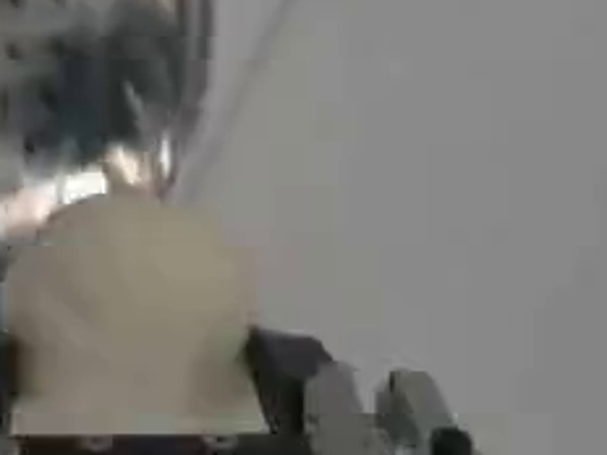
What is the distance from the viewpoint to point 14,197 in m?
0.351

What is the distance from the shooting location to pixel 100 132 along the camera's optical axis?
1.189 feet

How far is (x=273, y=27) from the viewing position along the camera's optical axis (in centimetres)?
66.8

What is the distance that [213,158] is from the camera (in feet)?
2.100

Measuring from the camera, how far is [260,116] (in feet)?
2.043

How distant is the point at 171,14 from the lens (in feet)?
1.180

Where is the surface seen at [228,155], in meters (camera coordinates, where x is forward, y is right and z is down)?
(0.624, -0.055, -0.052)

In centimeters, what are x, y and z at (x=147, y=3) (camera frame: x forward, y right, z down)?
(36.3, -6.7, -9.7)

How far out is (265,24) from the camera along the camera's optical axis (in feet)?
2.214

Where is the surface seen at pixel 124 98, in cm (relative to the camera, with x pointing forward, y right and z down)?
(36.3, -7.7, -5.6)

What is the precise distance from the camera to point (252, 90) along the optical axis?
25.31 inches

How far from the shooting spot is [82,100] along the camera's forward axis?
36.5 centimetres
